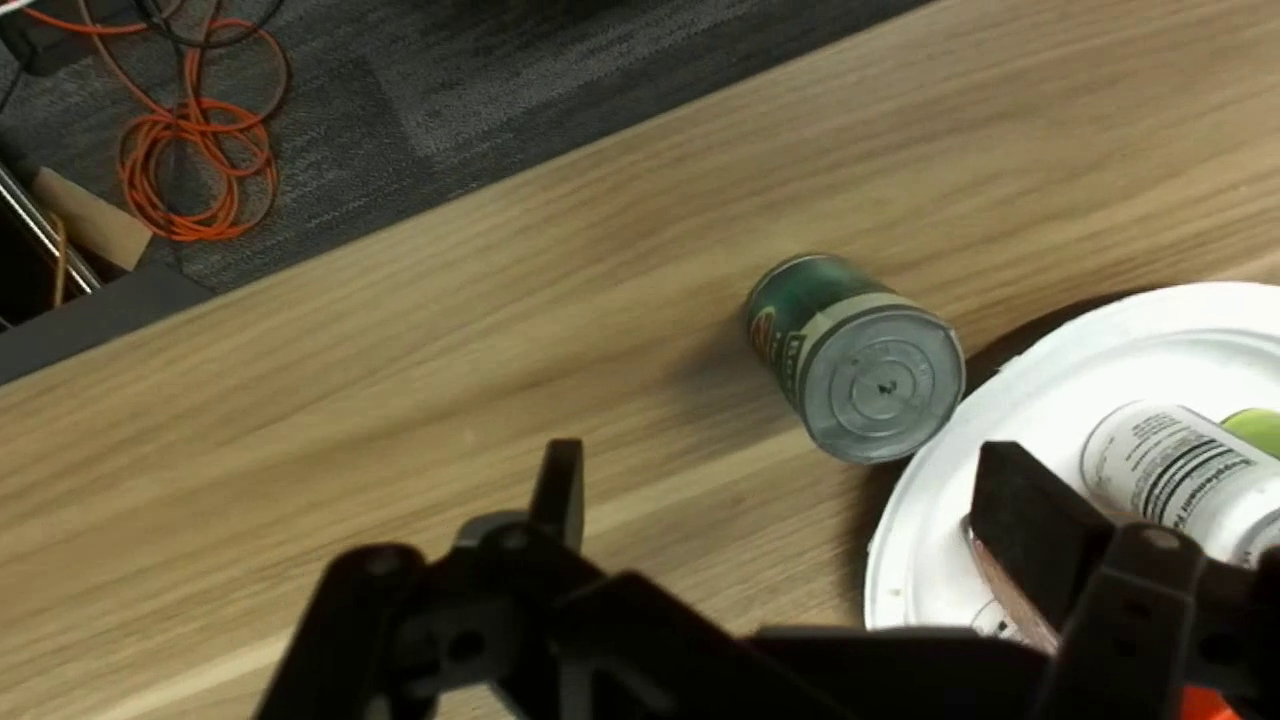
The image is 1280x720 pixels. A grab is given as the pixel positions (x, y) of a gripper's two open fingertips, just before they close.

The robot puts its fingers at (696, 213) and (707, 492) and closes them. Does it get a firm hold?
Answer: No

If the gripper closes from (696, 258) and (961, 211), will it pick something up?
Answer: No

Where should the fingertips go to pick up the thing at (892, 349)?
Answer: [[764, 432], [925, 266]]

